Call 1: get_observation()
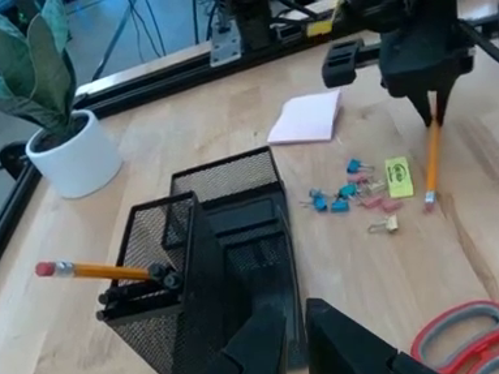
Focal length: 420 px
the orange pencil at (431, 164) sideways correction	Right: 5.8 inches.
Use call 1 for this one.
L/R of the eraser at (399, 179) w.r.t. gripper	Right.
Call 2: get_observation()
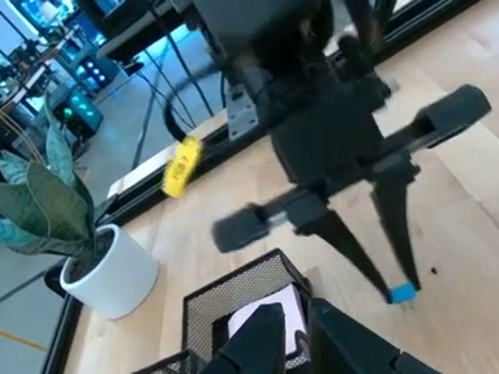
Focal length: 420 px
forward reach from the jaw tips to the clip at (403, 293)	6.7 inches.
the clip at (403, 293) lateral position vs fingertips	Right: 3.8 inches.
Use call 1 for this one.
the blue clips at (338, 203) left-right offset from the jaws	Right: 2.6 inches.
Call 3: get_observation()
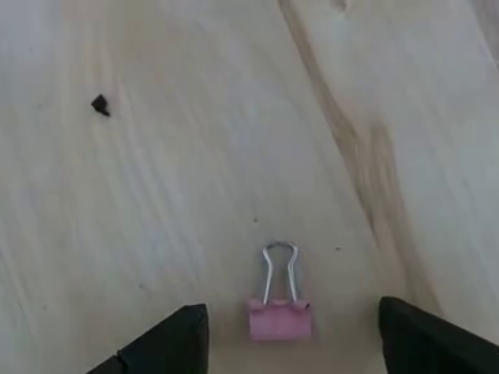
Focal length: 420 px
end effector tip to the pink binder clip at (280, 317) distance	0.3 inches.
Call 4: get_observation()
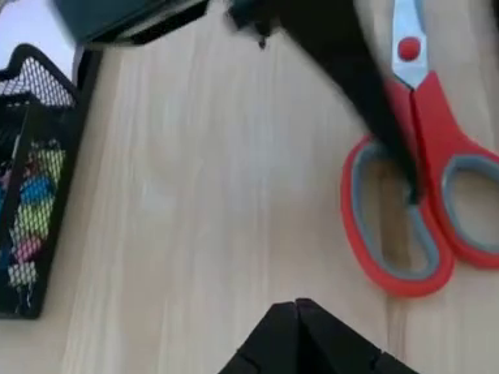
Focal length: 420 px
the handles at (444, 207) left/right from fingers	Right: 2.6 inches.
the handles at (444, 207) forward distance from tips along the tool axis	2.5 inches.
